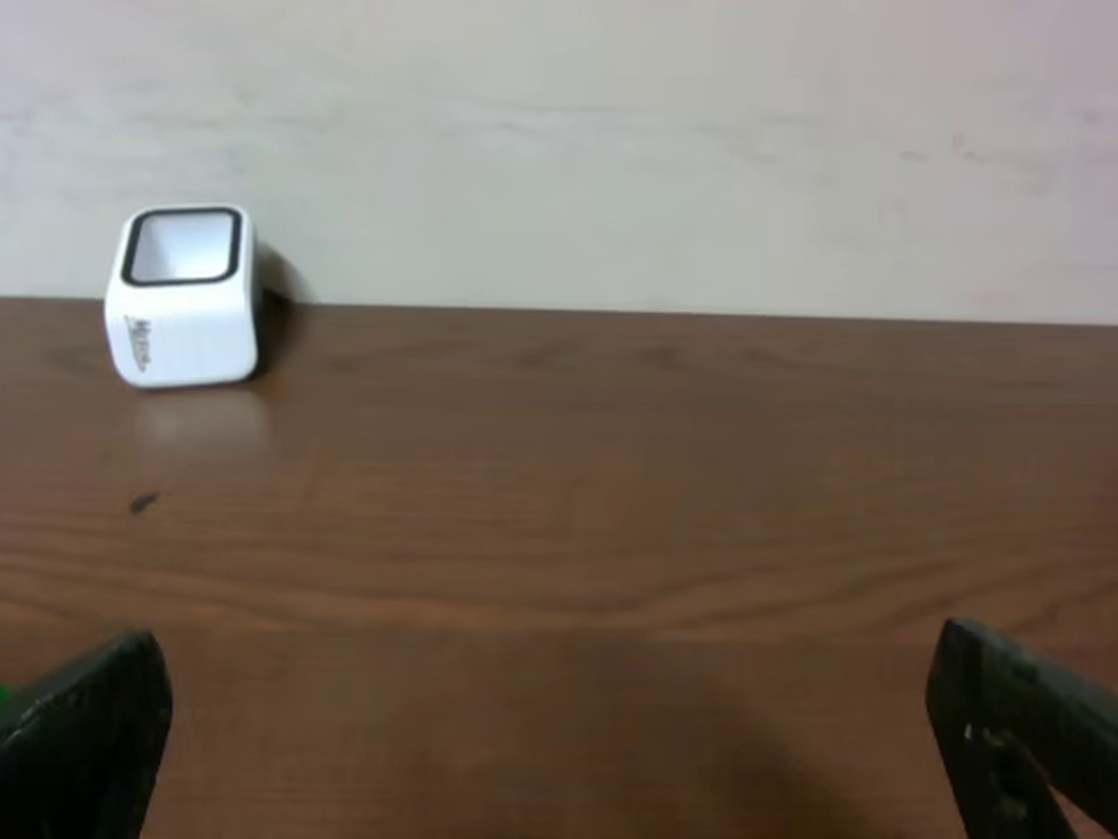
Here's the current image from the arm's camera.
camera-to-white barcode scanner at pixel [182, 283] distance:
0.476 meters
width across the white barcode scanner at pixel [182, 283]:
0.089 meters
